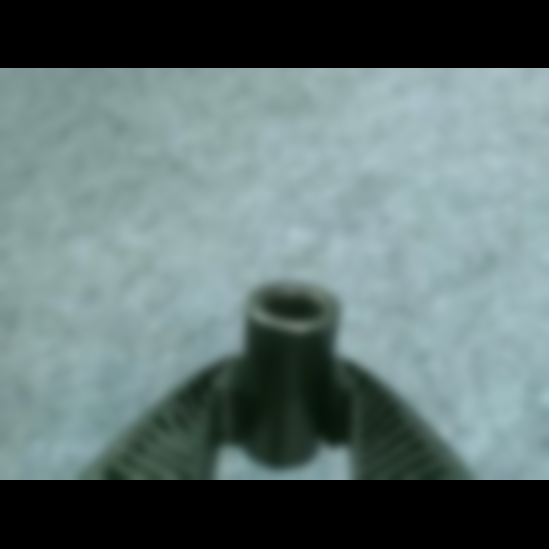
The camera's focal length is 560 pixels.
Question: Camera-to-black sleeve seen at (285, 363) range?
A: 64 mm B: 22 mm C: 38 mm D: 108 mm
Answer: D

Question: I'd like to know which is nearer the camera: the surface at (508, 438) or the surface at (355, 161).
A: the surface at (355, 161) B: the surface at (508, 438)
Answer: B

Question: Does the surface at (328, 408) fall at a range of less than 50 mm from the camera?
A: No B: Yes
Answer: A

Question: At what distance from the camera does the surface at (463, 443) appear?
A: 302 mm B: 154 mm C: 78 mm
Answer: B

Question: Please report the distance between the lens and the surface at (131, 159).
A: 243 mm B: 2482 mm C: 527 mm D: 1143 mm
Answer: A

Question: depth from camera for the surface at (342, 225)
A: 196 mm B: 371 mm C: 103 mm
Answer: A

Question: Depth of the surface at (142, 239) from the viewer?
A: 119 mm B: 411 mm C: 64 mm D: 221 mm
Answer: D

